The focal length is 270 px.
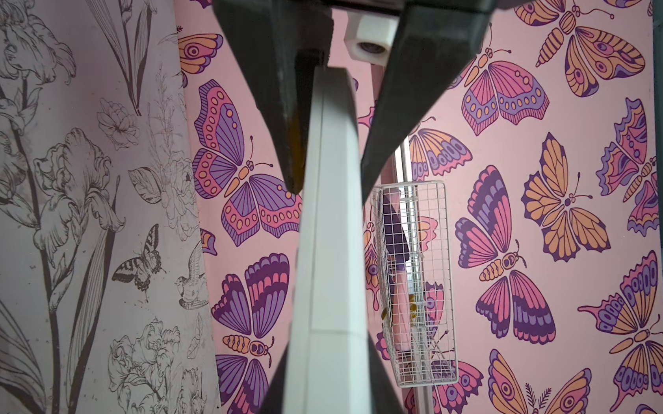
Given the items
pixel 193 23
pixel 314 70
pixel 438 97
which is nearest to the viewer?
pixel 438 97

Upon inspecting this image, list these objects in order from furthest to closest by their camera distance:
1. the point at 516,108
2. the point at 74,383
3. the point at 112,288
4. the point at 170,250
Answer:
the point at 516,108, the point at 170,250, the point at 112,288, the point at 74,383

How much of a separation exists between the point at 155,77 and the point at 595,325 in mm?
954

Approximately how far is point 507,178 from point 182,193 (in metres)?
0.626

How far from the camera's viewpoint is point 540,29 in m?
0.530

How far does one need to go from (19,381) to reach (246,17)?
0.981ft

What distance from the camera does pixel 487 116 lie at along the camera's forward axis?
54.2cm

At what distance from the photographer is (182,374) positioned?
0.409 meters

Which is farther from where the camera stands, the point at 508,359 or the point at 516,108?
the point at 508,359

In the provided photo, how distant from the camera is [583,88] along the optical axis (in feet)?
1.782

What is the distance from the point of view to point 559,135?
551 mm

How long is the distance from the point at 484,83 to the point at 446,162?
16.8 centimetres

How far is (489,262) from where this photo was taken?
22.53 inches

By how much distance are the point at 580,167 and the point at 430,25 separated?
0.701 m

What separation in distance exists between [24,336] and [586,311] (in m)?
0.876

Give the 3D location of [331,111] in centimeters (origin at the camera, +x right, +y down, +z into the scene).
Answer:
(0.0, -3.4, 9.9)

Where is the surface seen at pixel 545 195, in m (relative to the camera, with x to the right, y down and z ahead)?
(0.445, -0.024, 0.562)

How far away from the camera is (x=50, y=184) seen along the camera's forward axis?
230 mm

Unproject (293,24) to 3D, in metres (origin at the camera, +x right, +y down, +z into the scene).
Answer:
(-0.012, -0.054, 0.081)

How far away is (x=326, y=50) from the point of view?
0.122 metres

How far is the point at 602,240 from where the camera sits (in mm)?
575

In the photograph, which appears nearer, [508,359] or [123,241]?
[123,241]

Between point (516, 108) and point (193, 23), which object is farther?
point (516, 108)
